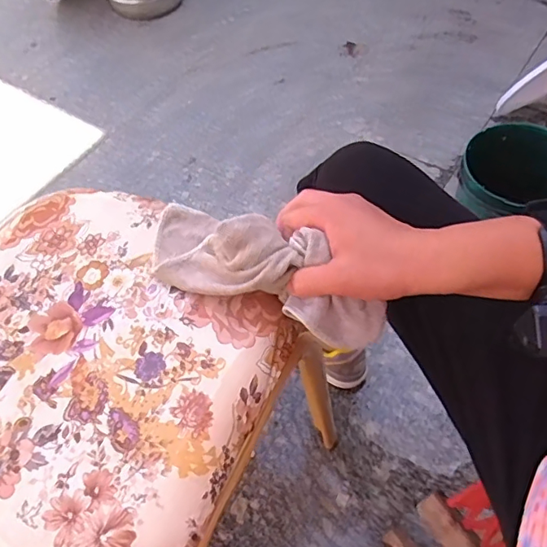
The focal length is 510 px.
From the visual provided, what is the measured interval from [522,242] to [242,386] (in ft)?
0.722

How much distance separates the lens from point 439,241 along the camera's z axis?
36.1 centimetres

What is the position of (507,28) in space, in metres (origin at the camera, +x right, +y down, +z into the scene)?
(0.659, -0.691, 1.430)

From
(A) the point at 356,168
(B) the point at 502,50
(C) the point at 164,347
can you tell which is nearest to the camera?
(C) the point at 164,347

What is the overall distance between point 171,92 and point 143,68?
13.8 centimetres

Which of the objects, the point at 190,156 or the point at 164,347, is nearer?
the point at 164,347

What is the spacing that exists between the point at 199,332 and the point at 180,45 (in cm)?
130.5

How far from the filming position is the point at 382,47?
1.403 metres

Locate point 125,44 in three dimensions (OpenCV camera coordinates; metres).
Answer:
(-0.440, -0.682, 1.512)

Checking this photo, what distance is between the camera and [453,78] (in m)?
1.332

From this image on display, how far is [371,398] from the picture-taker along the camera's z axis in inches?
34.75

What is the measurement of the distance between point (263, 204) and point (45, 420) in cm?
84.2

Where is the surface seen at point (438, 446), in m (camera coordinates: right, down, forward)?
(0.271, 0.284, 0.834)

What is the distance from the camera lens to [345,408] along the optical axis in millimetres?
869

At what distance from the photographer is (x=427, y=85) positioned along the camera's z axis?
4.294ft

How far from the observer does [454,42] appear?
4.565 feet

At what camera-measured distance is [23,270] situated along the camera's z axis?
43.1 centimetres

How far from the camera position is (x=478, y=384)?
17.32 inches

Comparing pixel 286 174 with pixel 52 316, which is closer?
pixel 52 316

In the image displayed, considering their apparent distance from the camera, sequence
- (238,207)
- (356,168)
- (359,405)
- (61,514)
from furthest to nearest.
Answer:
(238,207) → (359,405) → (356,168) → (61,514)

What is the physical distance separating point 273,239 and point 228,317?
0.234ft

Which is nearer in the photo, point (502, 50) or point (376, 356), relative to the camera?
point (376, 356)

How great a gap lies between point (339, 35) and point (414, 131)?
440 mm
